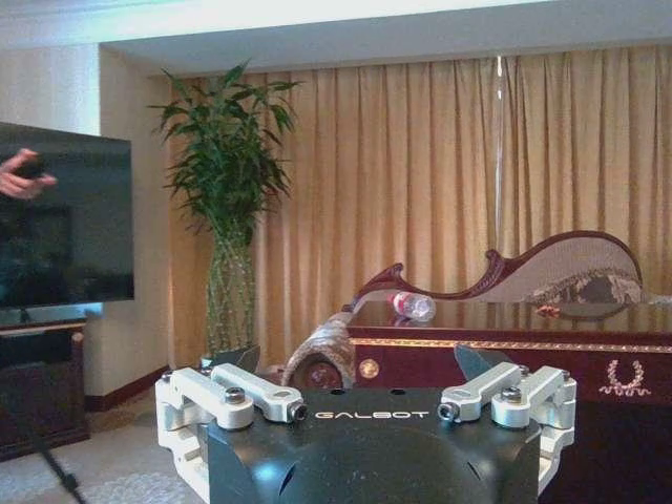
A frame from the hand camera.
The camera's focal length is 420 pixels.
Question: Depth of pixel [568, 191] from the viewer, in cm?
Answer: 288.3 centimetres or so.

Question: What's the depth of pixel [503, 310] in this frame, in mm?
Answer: Looks like 1130 millimetres.

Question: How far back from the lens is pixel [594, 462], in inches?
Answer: Roughly 35.6 inches from the viewpoint.

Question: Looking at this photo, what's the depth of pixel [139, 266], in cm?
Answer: The camera is 288.8 centimetres from pixel [139, 266].

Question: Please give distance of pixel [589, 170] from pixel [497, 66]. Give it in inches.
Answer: My estimate is 38.5 inches.

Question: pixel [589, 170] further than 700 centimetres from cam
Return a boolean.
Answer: false

